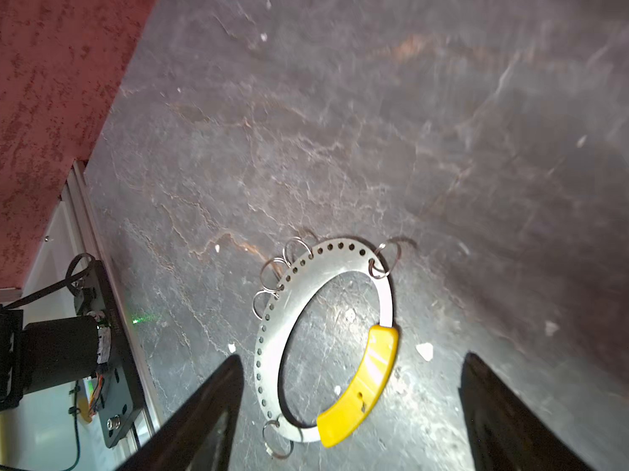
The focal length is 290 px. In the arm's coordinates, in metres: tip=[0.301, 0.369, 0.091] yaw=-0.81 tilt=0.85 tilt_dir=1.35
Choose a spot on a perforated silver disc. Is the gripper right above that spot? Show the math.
Perforated silver disc: at (336, 259)
Spot straight below the gripper: (418, 332)
Gap right in the picture ≈ -0.053 m
Gap up in the picture ≈ 0.039 m
Picture right, in the arm's axes = (cos(yaw), sin(yaw)) = (cos(-0.81), sin(-0.81)) = (0.689, -0.724)
Picture up, in the arm's axes = (-sin(yaw), cos(yaw)) = (0.724, 0.689)
Move = gap right * picture right + gap up * picture up = -0.053 * (0.689, -0.724) + 0.039 * (0.724, 0.689) = (-0.008, 0.065) m
New position = tip + move = (0.301, 0.369) + (-0.008, 0.065) = (0.293, 0.434) m
Distance to move = sqrt((-0.008)^2 + 0.065^2) = 0.065 m
Lined up (within 0.02 m)? 0.065 >= 0.02, so no
